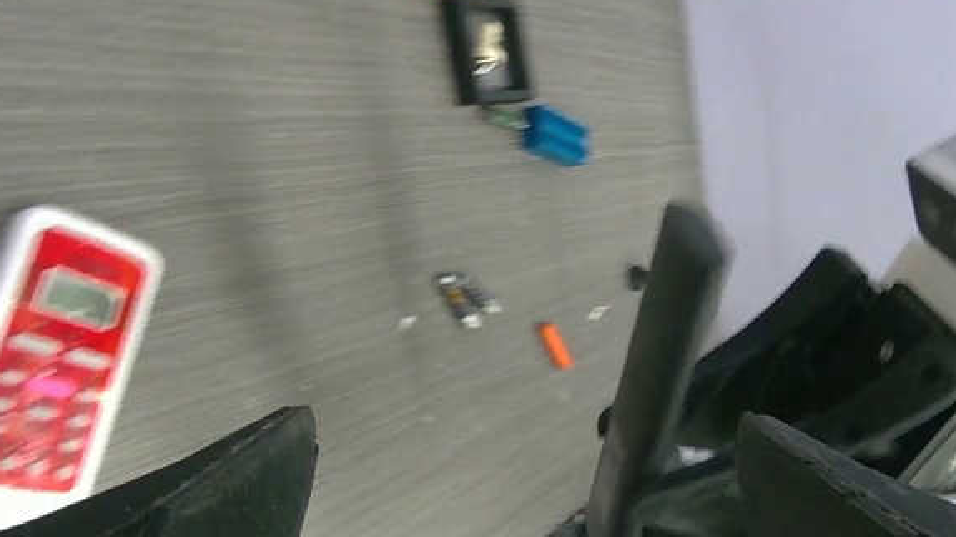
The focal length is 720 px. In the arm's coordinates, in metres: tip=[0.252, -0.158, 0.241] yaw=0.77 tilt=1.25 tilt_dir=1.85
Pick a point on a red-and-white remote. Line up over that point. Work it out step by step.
Red-and-white remote: at (14, 439)
Spot straight below the gripper: (69, 413)
Offset right in the picture ~ -0.018 m
Offset up in the picture ~ -0.009 m
Picture right, in the arm's axes = (cos(yaw), sin(yaw)) = (cos(0.77), sin(0.77)) = (0.718, 0.696)
Picture up, in the arm's axes = (-sin(yaw), cos(yaw)) = (-0.696, 0.718)
Move = offset right * picture right + offset up * picture up = -0.018 * (0.718, 0.696) + (-0.009) * (-0.696, 0.718) = (-0.007, -0.019) m
Goal = tip + move = (0.252, -0.158) + (-0.007, -0.019) = (0.245, -0.177) m
Length of the move = sqrt((-0.007)**2 + (-0.019)**2) = 0.02025 m
Lined up before moving (within 0.02 m)? 0.02025 >= 0.02, so no
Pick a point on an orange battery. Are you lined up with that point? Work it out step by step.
Orange battery: at (552, 339)
Spot straight below the gripper: (69, 413)
Offset right in the picture ~ 0.343 m
Offset up in the picture ~ 0.058 m
Picture right, in the arm's axes = (cos(yaw), sin(yaw)) = (cos(0.77), sin(0.77)) = (0.718, 0.696)
Picture up, in the arm's axes = (-sin(yaw), cos(yaw)) = (-0.696, 0.718)
Move = offset right * picture right + offset up * picture up = 0.343 * (0.718, 0.696) + 0.058 * (-0.696, 0.718) = (0.206, 0.280) m
Goal = tip + move = (0.252, -0.158) + (0.206, 0.280) = (0.458, 0.122) m
Length of the move = sqrt(0.206**2 + 0.280**2) = 0.348 m
Lined up (within 0.02 m)? 0.348 >= 0.02, so no
